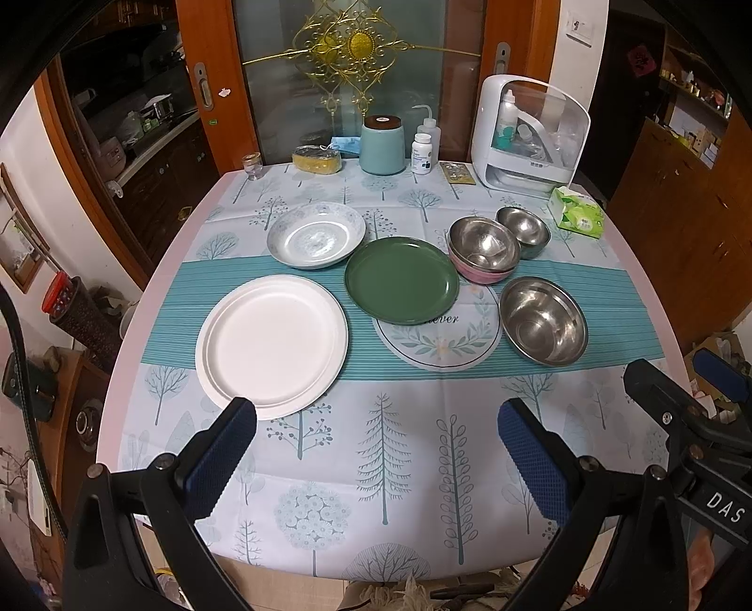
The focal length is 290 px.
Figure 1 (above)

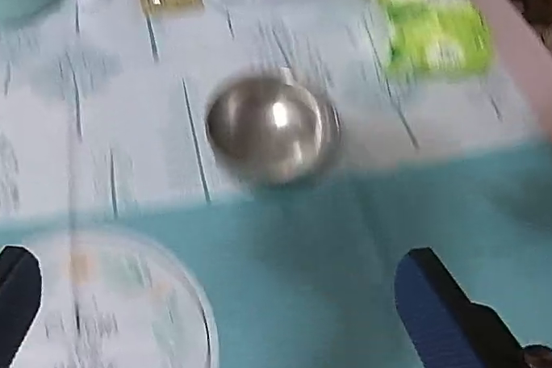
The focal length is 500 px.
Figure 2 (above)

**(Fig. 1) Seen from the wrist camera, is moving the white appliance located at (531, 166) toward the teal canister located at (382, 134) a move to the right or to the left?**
Left

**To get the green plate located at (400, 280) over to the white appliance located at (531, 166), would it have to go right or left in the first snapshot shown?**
Right

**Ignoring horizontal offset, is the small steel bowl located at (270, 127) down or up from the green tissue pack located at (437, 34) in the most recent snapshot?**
Down

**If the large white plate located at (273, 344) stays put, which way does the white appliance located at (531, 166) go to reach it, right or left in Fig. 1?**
Left

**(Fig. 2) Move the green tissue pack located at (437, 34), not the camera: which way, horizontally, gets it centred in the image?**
Left

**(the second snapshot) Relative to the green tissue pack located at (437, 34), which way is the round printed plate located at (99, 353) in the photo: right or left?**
Left

